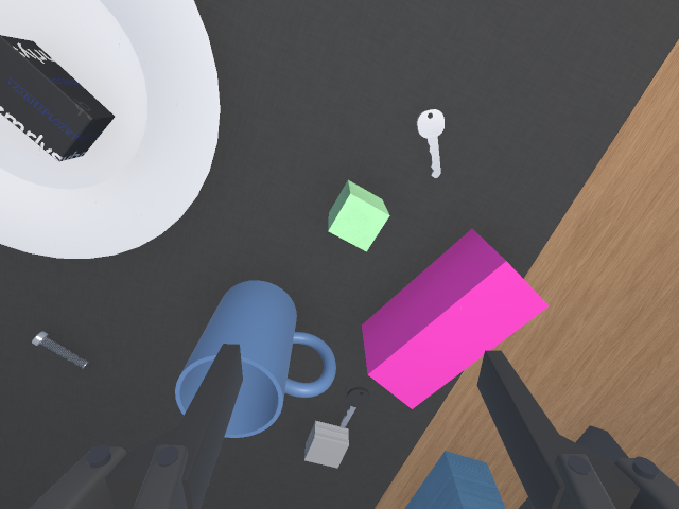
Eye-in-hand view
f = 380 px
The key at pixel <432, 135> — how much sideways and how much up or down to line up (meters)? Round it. The move is 0.06 meters to the right and 0.05 meters up.
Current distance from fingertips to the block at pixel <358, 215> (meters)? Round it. Approximately 0.15 meters.
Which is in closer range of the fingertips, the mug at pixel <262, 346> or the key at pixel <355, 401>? The mug — that one's closer.
